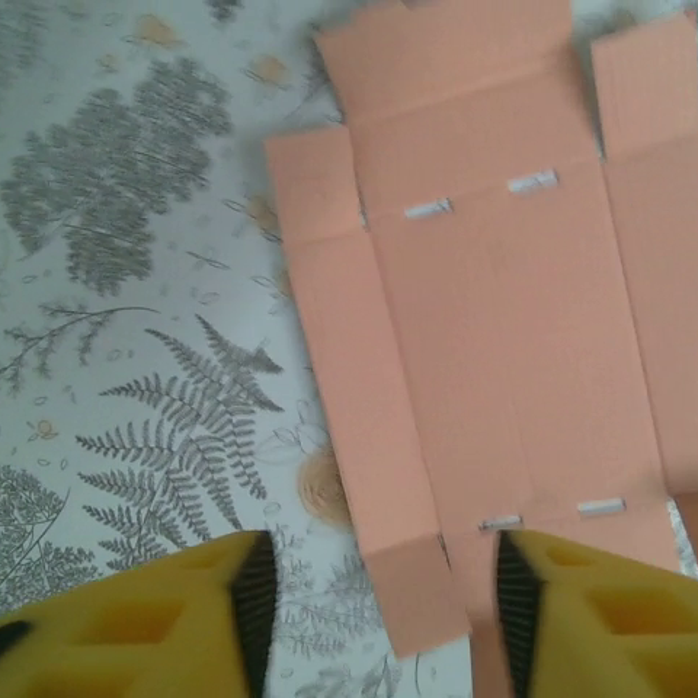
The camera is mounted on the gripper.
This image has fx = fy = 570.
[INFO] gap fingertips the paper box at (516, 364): 16.8 centimeters
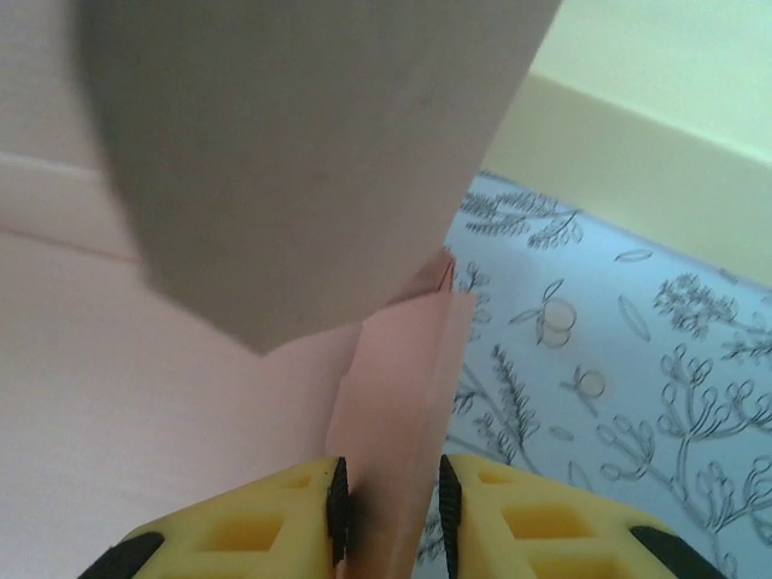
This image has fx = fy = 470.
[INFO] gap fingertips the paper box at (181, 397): 6.1 centimeters
